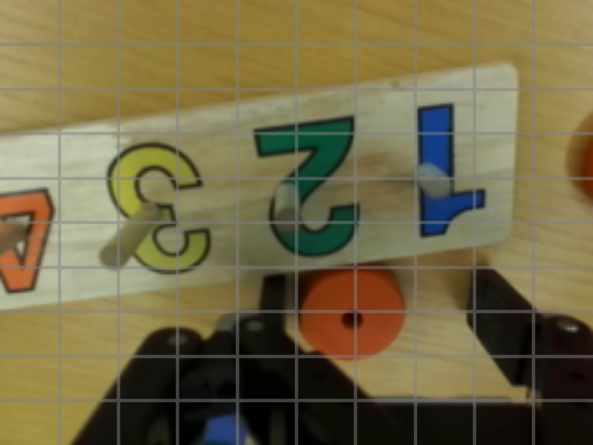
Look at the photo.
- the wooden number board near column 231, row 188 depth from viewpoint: 14 centimetres
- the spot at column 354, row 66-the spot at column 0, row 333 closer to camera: The spot at column 354, row 66
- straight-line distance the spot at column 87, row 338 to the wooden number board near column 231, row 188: 8 centimetres
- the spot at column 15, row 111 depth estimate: 14 centimetres
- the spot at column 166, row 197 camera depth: 14 centimetres
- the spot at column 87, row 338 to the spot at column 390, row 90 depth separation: 4 centimetres
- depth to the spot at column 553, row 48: 13 centimetres
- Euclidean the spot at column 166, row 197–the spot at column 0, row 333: 9 centimetres
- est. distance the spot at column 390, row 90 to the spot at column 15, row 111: 11 centimetres
